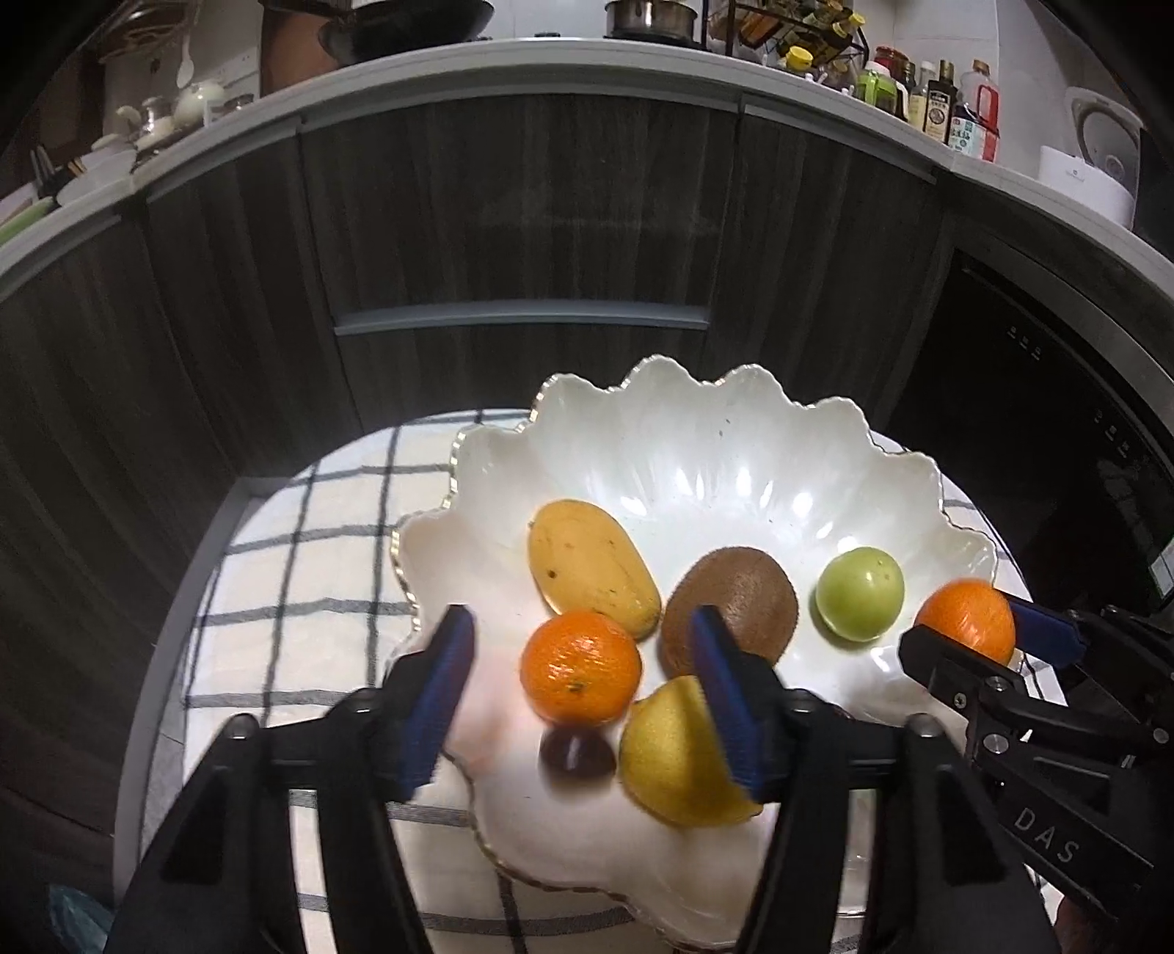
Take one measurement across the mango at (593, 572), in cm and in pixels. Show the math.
Real size ≈ 4.9 cm
Edge pixels: (545, 600), (636, 549)
Apparent size = √((636 − 545)² + (600 − 549)²) = 104 px
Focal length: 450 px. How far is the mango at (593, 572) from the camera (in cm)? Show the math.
Depth = focal length × real size / apparent size = 450 × 4.9 / 104 = 21.2 cm
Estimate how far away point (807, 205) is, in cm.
48.7
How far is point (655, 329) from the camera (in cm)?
64.8
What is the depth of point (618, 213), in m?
0.52
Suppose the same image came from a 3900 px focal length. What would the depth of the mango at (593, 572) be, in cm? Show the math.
Depth = focal length × real size / apparent size = 3900 × 4.9 / 104 = 183.8 cm
